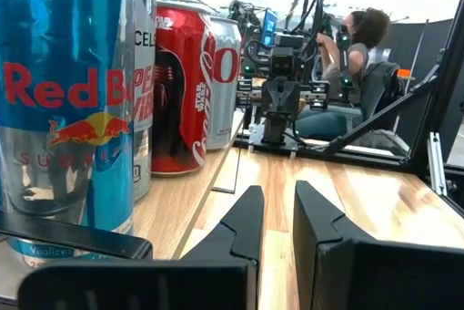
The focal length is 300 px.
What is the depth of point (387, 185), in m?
0.645
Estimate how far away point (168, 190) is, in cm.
21.7
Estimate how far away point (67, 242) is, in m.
0.103
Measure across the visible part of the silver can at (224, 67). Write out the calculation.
Actual size ~ 12.3 cm
Endpoints: (222, 146), (226, 19)
Apparent size = sqrt((226 - 222)**2 + (146 - 19)**2) = 127 px
